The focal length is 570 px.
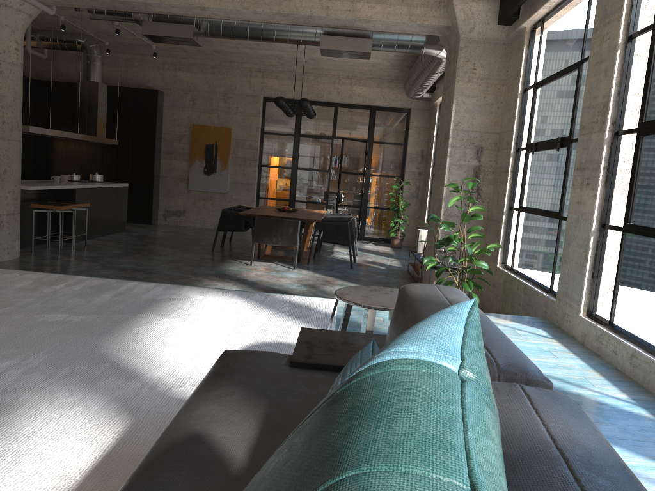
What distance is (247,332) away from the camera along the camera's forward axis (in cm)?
344

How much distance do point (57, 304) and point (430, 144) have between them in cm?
993

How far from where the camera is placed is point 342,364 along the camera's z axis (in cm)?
183

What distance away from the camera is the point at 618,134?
3.77 metres

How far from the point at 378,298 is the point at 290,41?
602 cm

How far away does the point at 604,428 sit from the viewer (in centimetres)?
247

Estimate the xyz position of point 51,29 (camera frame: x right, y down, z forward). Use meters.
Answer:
(-5.34, -4.18, 10.98)

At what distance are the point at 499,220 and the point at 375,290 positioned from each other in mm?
4030

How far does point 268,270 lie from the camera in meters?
8.28

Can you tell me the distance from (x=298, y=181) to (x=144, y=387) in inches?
434

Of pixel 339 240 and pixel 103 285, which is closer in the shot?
pixel 103 285

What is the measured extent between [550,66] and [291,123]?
27.8 feet

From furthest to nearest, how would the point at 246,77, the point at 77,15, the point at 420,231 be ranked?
the point at 246,77 > the point at 77,15 > the point at 420,231

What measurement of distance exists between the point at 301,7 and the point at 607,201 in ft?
14.5

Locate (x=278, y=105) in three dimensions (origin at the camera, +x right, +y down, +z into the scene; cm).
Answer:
(-78, -223, 906)

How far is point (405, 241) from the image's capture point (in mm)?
13127

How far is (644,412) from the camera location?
8.86ft

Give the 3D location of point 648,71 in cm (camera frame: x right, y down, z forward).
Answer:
(195, -105, 345)

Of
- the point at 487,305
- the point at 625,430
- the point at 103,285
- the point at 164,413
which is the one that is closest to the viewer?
the point at 164,413

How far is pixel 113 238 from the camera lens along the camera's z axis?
1020 centimetres

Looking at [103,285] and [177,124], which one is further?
[177,124]

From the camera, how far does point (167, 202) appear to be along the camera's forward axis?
13230 mm

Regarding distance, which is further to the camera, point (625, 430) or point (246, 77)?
point (246, 77)
